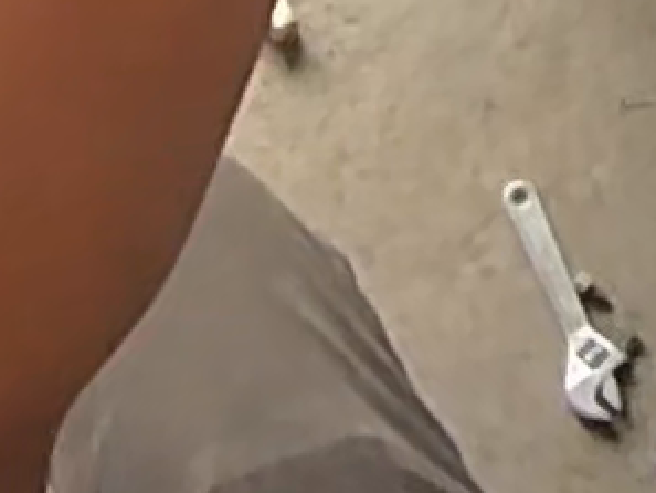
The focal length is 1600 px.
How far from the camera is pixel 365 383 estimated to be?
2.225 feet

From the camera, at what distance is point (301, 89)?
38.34 inches

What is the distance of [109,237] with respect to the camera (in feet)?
0.815

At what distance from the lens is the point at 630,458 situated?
908 mm

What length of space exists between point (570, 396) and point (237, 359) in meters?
0.304

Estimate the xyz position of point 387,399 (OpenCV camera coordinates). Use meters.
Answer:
(0.025, 0.065, 0.677)

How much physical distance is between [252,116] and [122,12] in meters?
0.770

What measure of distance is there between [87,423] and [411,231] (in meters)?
0.338

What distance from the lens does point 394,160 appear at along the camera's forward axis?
96.3 centimetres

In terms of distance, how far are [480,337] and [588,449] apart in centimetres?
9.1

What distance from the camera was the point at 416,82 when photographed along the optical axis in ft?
3.178

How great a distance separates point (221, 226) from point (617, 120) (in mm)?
341

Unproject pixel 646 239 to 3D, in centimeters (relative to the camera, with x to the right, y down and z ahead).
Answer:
(18.5, -0.4, 92.5)

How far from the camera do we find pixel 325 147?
96.7 cm

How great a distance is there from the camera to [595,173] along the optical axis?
0.940m

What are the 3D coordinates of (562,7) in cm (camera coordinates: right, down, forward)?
(14.1, -14.3, 96.0)

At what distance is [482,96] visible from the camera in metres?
0.960
